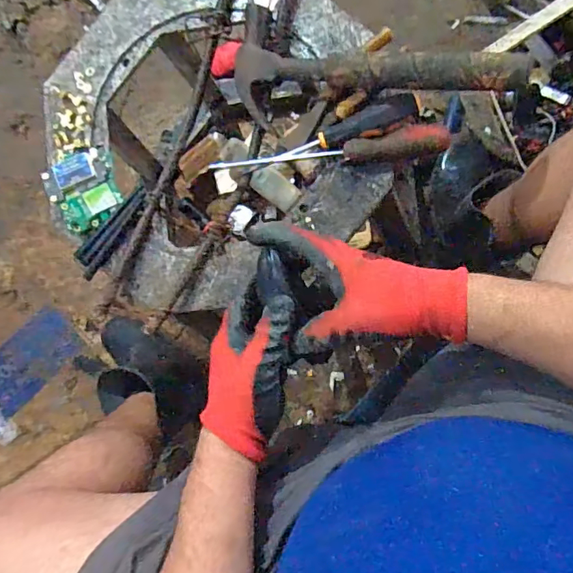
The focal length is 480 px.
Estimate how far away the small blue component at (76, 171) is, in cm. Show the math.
Edge pixels: (52, 174), (95, 156)
Physical size across the line of sight ≈ 5.3 cm
Size in pixels = sqrt((95 - 52)^2 + (174 - 156)^2) = 47 px
Distance = focal length * physical size / size in pixels = 480 * 5.3 / 47 = 54.1 cm
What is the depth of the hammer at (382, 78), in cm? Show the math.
Edge pixels: (234, 71), (527, 86)
Physical size across the line of sight ≈ 29.3 cm
Size in pixels = sqrt((527 - 234)^2 + (86 - 71)^2) = 293 px
Distance = focal length * physical size / size in pixels = 480 * 29.3 / 293 = 48.0 cm
